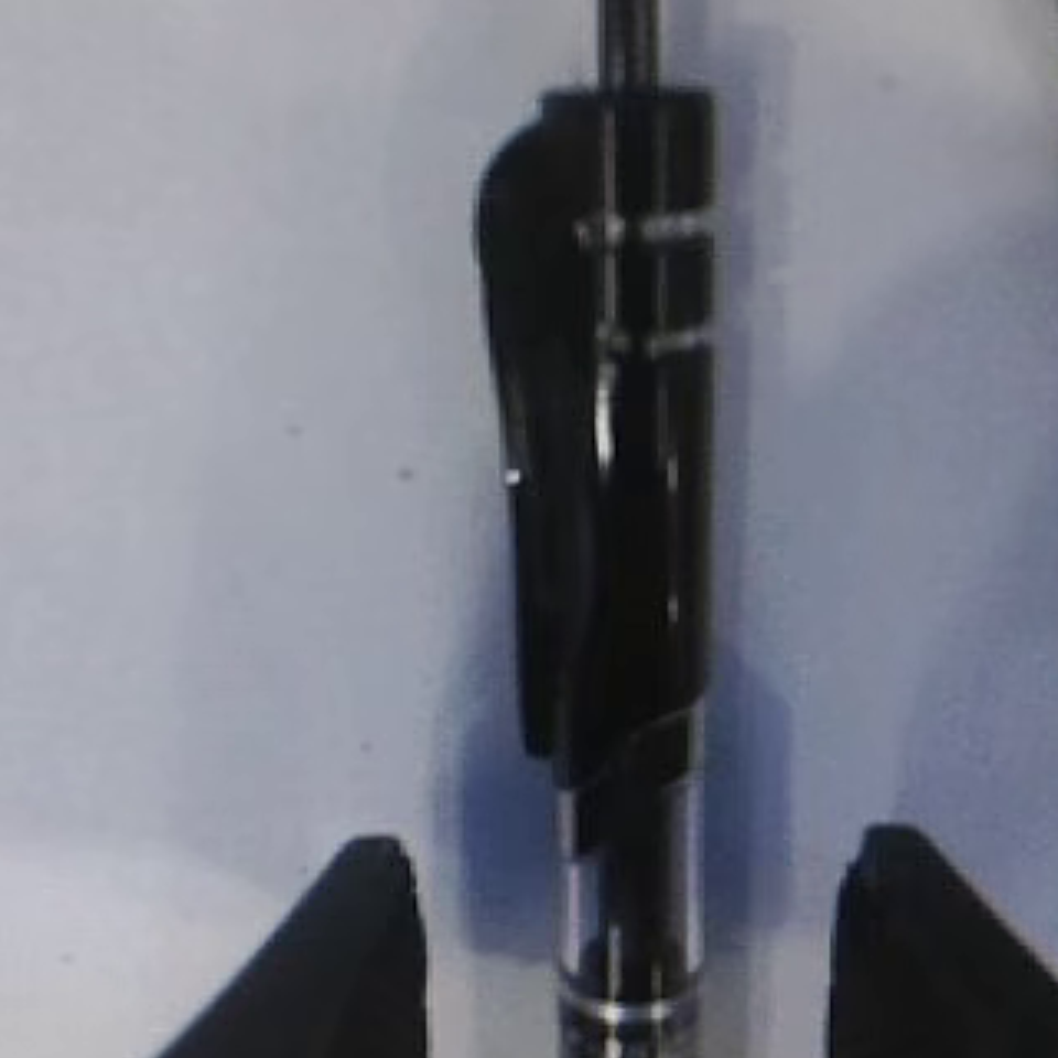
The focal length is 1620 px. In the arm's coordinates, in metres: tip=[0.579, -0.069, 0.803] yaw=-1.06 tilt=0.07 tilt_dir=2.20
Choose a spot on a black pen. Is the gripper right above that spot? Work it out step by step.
Black pen: at (623, 603)
Where the gripper would land: (615, 879)
Gap right in the image ≈ 0.000 m
Gap up in the image ≈ 0.023 m
Image right, in the arm's axes = (cos(yaw), sin(yaw)) = (cos(-1.06), sin(-1.06)) = (0.489, -0.872)
Image up, in the arm's axes = (-sin(yaw), cos(yaw)) = (0.872, 0.489)
Move = gap right × image right + gap up × image up = 0.000 × (0.489, -0.872) + 0.023 × (0.872, 0.489) = (0.020, 0.011) m
New position = tip + move = (0.579, -0.069) + (0.020, 0.011) = (0.599, -0.058) m
Distance to move = √(0.020² + 0.011²) = 0.023 m
Lined up (within 0.02 m)? 0.023 ≥ 0.02, so no
